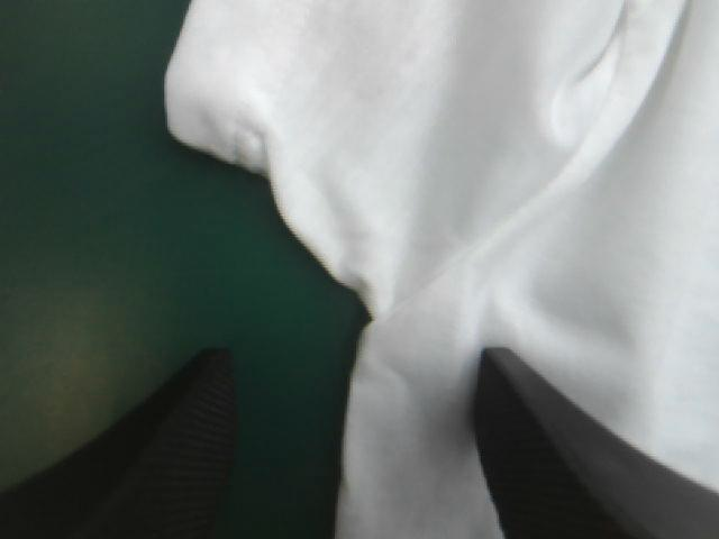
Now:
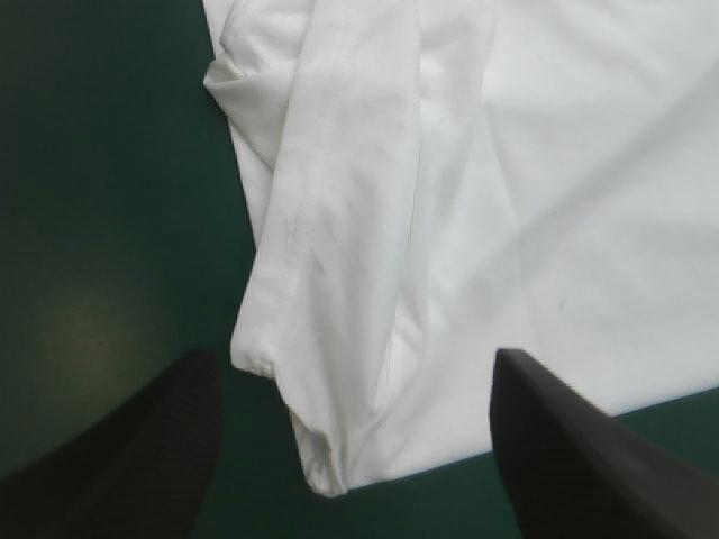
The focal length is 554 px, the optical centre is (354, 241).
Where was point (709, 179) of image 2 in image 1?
out of view
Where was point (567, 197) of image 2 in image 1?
out of view
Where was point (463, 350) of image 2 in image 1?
out of view
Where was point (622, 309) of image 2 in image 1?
out of view
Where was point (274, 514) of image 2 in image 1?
out of view
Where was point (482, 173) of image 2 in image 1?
out of view
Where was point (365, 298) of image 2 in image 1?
out of view
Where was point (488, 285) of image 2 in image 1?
out of view
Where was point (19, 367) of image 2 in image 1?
out of view
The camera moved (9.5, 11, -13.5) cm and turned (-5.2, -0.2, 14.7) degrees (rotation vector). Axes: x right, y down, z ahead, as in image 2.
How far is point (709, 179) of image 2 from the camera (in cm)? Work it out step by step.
Match in image 1: out of view, so can't triangulate
Depth by eye ≈ 29.2 cm
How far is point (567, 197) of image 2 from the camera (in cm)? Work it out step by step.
Match in image 1: out of view, so can't triangulate
Depth by eye ≈ 28.5 cm
